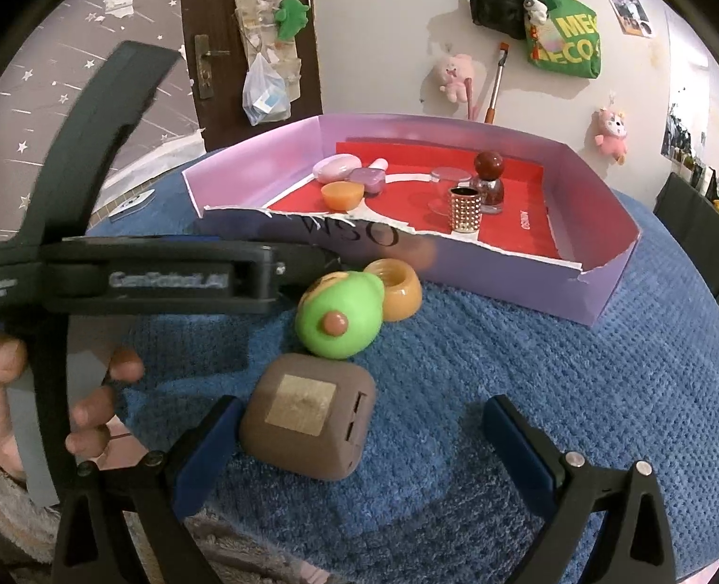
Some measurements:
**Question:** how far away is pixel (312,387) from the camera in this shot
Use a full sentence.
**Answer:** The distance from the camera to pixel (312,387) is 104 millimetres.

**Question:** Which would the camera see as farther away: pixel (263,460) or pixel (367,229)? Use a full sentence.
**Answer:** In terms of distance to the camera, between pixel (263,460) and pixel (367,229) the larger belongs to pixel (367,229).

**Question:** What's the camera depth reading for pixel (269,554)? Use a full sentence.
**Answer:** Pixel (269,554) has a depth from the camera of 68 millimetres.

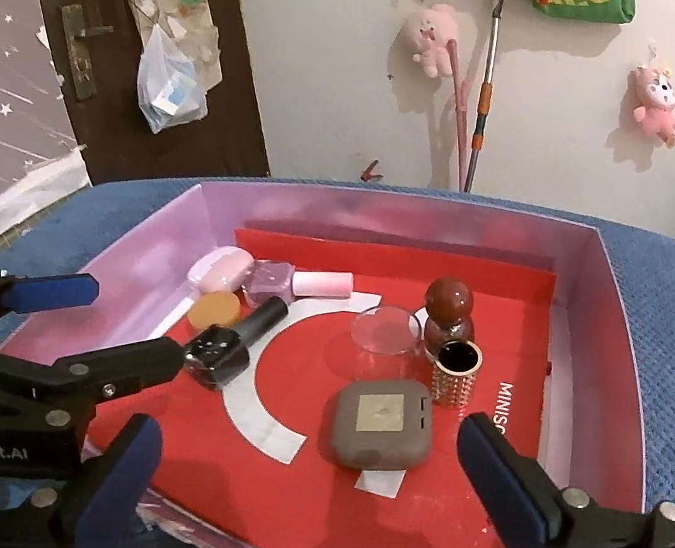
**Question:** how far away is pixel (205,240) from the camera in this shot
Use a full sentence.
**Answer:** The distance from the camera to pixel (205,240) is 337 millimetres.

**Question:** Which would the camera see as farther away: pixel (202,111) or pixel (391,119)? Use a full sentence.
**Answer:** In terms of distance to the camera, between pixel (202,111) and pixel (391,119) the larger belongs to pixel (391,119).

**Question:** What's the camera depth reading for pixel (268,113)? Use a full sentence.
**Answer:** Pixel (268,113) has a depth from the camera of 1428 millimetres.

